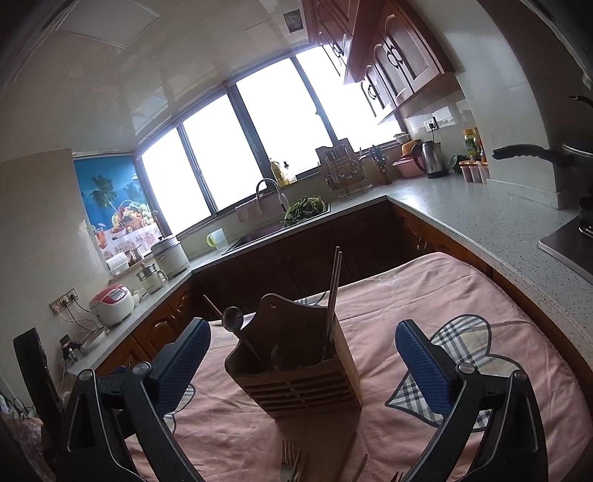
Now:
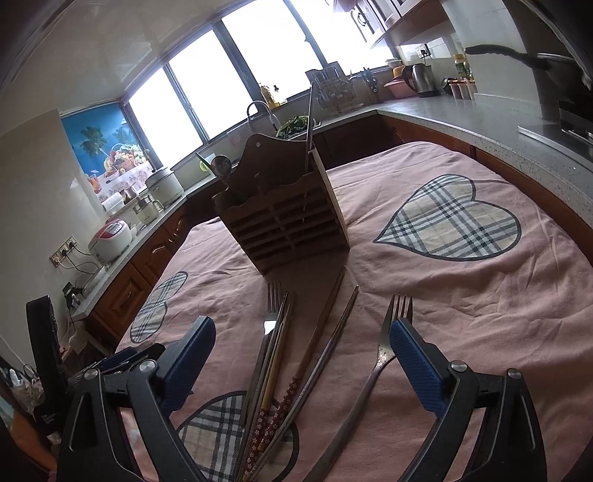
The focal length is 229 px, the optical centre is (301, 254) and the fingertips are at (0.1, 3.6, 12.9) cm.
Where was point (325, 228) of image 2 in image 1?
[340, 397]
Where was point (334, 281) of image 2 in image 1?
[345, 446]
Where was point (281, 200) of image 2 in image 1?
[298, 378]
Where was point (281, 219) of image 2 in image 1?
[297, 390]
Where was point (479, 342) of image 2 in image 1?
out of view
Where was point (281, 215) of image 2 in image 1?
[297, 387]
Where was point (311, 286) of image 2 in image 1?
[323, 446]
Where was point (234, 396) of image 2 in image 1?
out of view
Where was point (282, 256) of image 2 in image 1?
[295, 411]
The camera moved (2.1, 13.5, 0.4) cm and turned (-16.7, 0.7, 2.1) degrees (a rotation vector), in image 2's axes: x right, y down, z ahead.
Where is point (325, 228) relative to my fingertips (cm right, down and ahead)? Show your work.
Match in image 1: (340, 397)
Lens distortion: too large to triangulate
Depth by eye ≈ 28.8 cm
Right of the camera = (x − centre x) × depth ÷ focal length = (325 − 301) × 28.8 ÷ 229 = 3.0 cm
Down from the camera = (y − centre y) × depth ÷ focal length = (228 − 254) × 28.8 ÷ 229 = -3.3 cm
From the fingertips = (right, down, depth) − fingertips = (3.0, -3.3, 28.8) − (0.1, 3.6, 12.9) = (2.9, -6.9, 15.9) cm
Between the fingers? no
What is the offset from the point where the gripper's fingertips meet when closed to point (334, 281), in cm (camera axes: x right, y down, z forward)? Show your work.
Match in image 1: (345, 446)
Lens distortion: too large to triangulate
Depth by eye ≈ 26.4 cm
Right of the camera = (x − centre x) × depth ÷ focal length = (334 − 301) × 26.4 ÷ 229 = 3.8 cm
Down from the camera = (y − centre y) × depth ÷ focal length = (281 − 254) × 26.4 ÷ 229 = 3.1 cm
From the fingertips = (right, down, depth) − fingertips = (3.8, 3.1, 26.4) − (0.1, 3.6, 12.9) = (3.7, -0.5, 13.5) cm
Between the fingers? no
